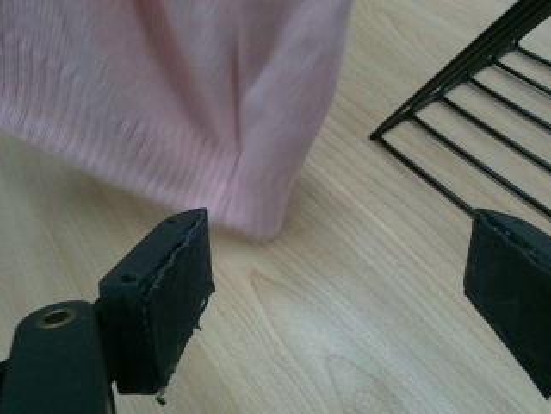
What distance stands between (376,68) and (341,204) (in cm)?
13.2

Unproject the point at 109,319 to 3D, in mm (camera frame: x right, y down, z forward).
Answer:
(-28, 19, 66)

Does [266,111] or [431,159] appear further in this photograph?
[431,159]

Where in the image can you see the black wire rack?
(529, 156)

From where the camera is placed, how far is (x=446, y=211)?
0.682 ft

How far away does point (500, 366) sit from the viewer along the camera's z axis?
0.525ft

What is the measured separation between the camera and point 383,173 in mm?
228

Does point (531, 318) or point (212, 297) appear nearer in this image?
point (531, 318)

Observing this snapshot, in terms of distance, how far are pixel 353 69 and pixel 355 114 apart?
0.165 ft

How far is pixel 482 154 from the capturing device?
0.749ft

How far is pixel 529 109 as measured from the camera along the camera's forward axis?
0.246m

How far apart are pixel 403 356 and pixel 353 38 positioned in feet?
0.832

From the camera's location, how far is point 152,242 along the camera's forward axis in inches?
3.21

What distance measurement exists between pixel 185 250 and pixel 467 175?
19.6 centimetres

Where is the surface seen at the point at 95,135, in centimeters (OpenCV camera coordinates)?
(-8.9, -3.6, 19.4)

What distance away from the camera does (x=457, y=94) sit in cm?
26.1

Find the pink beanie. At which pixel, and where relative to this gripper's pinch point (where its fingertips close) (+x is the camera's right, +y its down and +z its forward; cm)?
(159, 95), offset (-7.5, -6.4, 7.9)

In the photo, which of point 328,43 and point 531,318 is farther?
point 328,43

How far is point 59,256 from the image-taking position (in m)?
0.215
